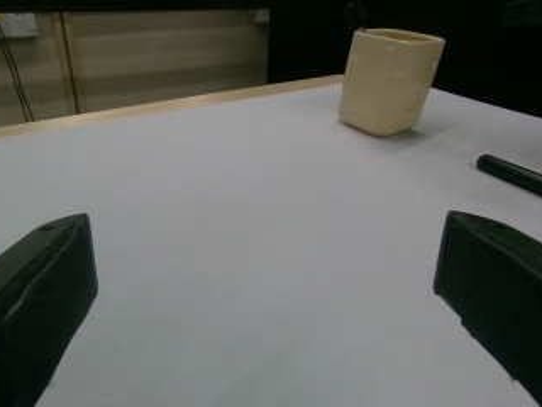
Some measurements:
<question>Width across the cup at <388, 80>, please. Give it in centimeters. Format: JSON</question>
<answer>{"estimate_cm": 9.7}</answer>
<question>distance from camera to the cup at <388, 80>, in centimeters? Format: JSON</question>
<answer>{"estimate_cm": 40.3}</answer>
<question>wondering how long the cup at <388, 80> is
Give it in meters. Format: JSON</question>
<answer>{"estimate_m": 0.137}</answer>
